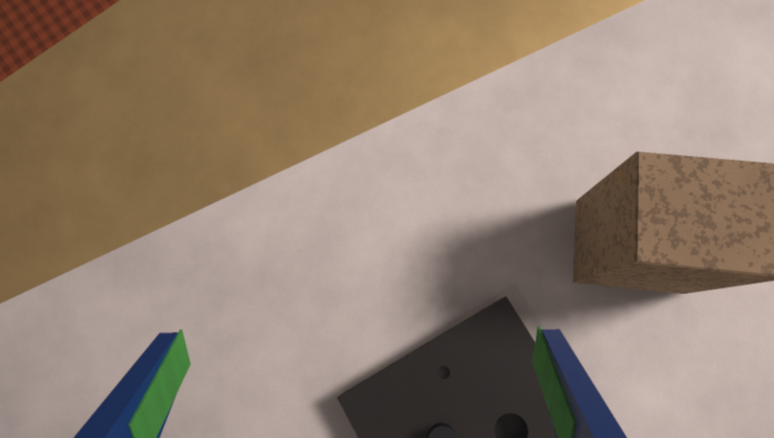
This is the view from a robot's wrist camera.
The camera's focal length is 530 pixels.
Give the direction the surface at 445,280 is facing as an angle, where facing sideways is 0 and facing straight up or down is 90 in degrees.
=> 90 deg
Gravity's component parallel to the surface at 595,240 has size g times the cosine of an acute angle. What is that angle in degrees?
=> 0 deg
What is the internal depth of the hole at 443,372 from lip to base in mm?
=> 3 mm
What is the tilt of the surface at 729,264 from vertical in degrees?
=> 90 deg
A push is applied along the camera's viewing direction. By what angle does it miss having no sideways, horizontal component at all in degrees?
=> 12 deg
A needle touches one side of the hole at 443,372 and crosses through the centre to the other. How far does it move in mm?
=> 7 mm
